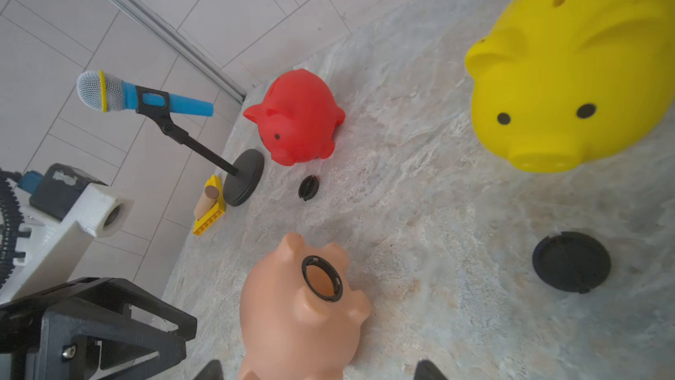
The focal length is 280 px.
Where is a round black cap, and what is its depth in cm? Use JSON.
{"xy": [571, 261], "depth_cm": 18.0}
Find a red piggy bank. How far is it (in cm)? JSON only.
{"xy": [298, 114], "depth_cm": 35.3}
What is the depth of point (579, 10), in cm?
13.9
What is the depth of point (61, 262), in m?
0.198
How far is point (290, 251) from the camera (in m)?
0.231
